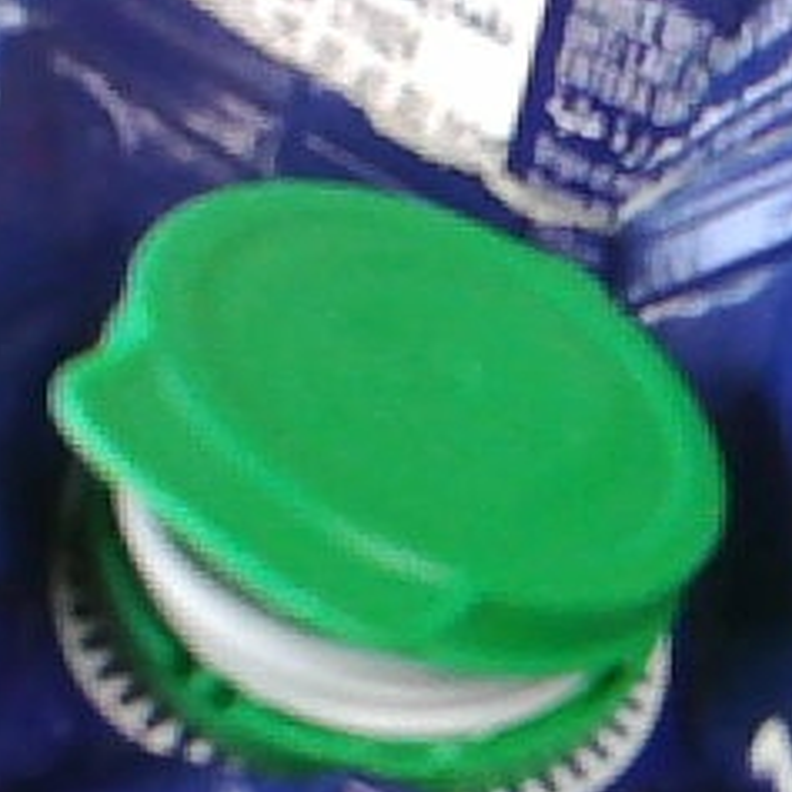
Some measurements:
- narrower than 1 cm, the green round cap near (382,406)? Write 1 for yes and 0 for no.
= 0
